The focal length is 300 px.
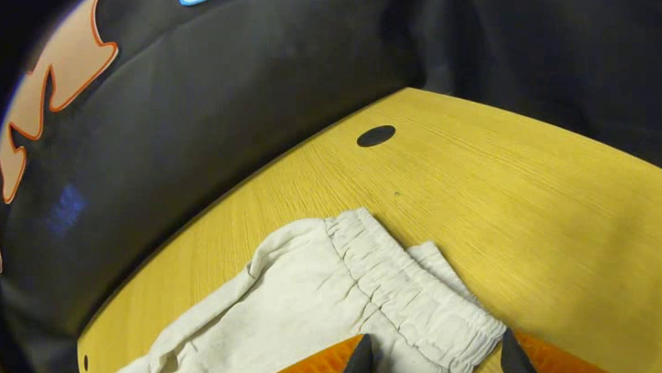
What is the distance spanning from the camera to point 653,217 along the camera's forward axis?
0.117 meters

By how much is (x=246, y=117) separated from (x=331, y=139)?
6.12 inches

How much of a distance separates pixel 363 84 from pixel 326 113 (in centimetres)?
10.0

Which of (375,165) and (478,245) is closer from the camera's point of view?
(478,245)

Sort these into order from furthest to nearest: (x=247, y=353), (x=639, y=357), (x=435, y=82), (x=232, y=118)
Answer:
(x=435, y=82)
(x=232, y=118)
(x=247, y=353)
(x=639, y=357)

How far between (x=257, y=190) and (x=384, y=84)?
1.126 feet

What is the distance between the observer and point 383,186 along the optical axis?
315 millimetres

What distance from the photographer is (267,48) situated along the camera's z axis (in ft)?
1.435

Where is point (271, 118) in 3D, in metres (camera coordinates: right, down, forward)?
(-0.109, -0.133, 0.495)

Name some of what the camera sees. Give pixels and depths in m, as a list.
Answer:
- elastic waistband (409, 293): 0.157 m

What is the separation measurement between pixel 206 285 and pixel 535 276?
0.331m

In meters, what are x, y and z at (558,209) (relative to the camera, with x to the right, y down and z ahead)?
(0.174, 0.017, 0.176)

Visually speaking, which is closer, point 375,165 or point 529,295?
point 529,295

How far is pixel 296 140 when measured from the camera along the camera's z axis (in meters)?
0.529

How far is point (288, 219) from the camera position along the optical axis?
339mm

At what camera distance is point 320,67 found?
49.4cm

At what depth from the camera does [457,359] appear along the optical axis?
0.114 metres

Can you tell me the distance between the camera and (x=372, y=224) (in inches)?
8.50
